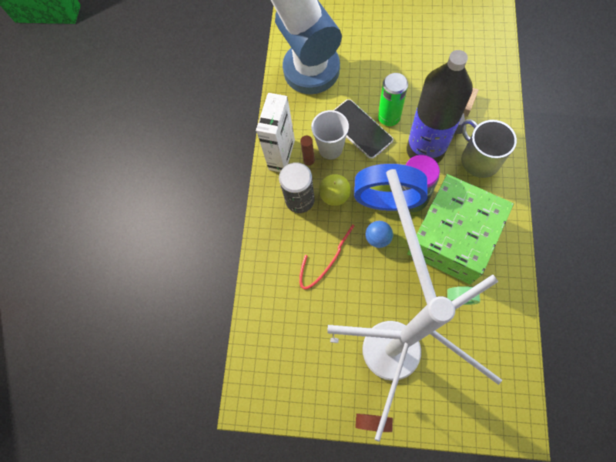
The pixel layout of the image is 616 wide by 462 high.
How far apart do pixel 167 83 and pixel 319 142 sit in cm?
130.3

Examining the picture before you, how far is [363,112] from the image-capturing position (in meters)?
1.104

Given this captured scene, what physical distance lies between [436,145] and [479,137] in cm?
13.6

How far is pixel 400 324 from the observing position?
3.061ft

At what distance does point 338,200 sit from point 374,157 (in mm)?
154

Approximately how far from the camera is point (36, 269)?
70.85 inches

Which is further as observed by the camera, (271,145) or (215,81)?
(215,81)

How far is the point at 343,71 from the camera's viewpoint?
1.155m

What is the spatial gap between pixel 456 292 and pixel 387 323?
24.9 centimetres

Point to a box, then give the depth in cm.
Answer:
(276, 132), 91.2 cm

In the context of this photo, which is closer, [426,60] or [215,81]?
[426,60]

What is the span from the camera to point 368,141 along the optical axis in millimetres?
1079

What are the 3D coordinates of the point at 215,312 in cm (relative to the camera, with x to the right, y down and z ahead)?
(-33.8, 29.6, 170.1)

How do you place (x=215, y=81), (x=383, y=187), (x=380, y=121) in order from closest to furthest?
(x=383, y=187) → (x=380, y=121) → (x=215, y=81)

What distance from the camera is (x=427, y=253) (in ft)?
3.049

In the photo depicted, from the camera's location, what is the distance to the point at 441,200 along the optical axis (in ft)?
3.061

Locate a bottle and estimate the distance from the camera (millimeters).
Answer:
(440, 108), 847 millimeters

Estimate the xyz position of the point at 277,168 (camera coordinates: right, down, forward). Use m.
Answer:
(-0.069, -0.142, 1.058)

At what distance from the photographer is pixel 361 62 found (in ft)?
3.808
